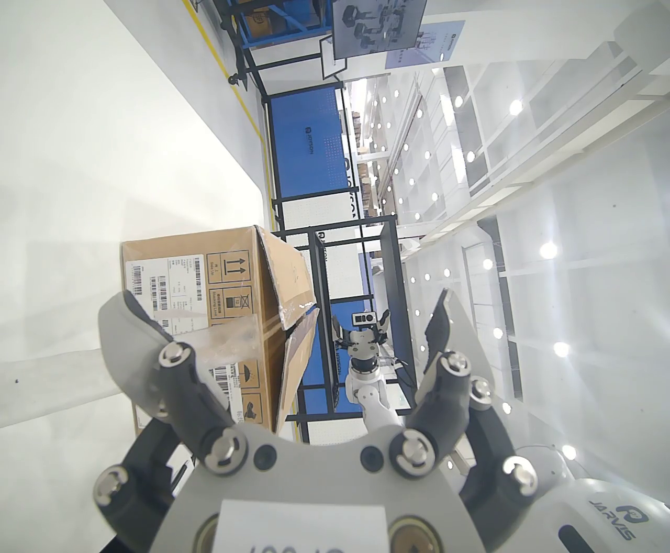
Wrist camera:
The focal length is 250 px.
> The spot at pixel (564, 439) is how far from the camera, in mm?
Looks like 3145 millimetres.
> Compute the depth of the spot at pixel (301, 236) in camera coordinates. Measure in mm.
Roughly 3350 millimetres from the viewpoint.
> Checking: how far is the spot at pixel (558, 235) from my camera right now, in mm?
Looks like 3165 millimetres.
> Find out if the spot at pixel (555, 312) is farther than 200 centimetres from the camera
Yep.
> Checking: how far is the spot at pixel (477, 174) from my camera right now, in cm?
Depth: 430.3 centimetres.
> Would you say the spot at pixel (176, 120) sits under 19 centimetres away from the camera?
Nope.
